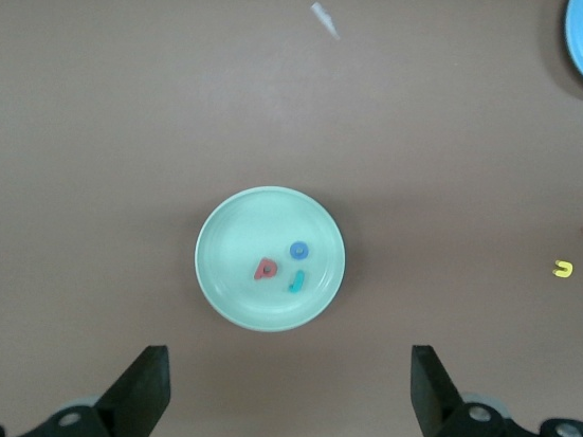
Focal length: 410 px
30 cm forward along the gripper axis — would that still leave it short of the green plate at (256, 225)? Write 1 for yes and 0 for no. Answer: 1
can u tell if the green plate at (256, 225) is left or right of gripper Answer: Left
